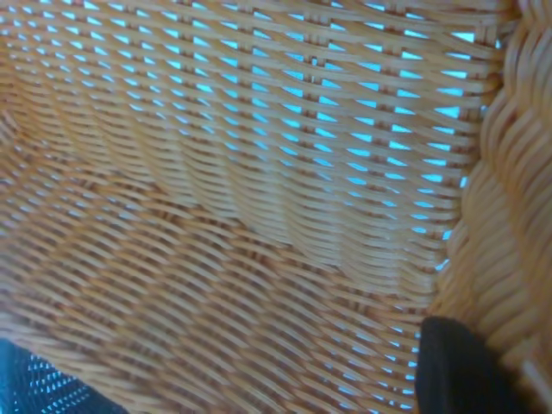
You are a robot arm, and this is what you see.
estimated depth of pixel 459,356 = 10.0 centimetres
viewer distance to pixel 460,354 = 10.0 centimetres
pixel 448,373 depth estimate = 9.6 centimetres
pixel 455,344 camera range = 10.4 centimetres
